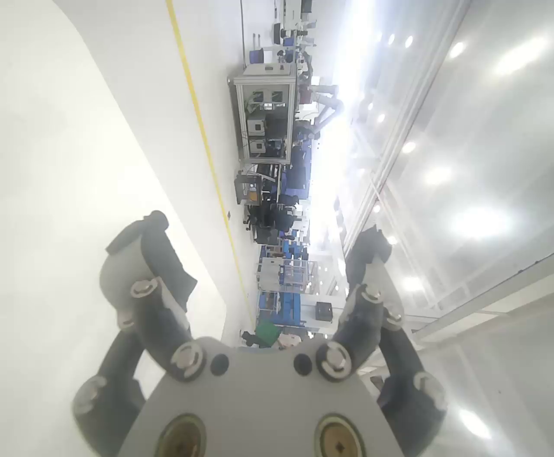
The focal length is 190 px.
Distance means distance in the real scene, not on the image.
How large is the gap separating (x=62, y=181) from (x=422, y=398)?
342 millimetres

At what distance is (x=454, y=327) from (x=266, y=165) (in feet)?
16.46

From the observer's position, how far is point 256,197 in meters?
3.53

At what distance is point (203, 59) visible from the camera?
1.92m

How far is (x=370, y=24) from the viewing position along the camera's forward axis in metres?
4.50

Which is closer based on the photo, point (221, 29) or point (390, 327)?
point (390, 327)

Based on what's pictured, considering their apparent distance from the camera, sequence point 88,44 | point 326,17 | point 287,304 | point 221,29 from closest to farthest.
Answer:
1. point 88,44
2. point 221,29
3. point 326,17
4. point 287,304

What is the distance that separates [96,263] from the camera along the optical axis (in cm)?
26.6

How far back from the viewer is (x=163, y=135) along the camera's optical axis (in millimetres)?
1411

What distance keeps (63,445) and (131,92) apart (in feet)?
4.87

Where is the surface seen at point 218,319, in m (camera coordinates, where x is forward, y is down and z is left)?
(0.814, 0.391, 0.203)

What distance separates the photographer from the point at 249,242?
4.79m

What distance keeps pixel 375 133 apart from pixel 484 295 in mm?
4731

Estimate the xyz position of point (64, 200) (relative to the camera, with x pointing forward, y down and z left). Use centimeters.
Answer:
(22.2, -3.0, 23.3)

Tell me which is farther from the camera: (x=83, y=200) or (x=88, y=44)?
(x=88, y=44)

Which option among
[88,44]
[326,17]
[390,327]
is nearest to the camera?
[390,327]

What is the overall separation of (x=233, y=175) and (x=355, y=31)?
190.80 inches

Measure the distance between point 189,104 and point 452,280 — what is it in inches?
213.21

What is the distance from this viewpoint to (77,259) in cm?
24.1

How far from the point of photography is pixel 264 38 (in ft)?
14.04

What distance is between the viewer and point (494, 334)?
11.325 ft

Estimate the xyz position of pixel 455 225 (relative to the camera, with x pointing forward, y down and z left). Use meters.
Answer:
(3.846, -0.026, -3.768)

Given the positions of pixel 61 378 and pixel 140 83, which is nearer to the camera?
pixel 61 378
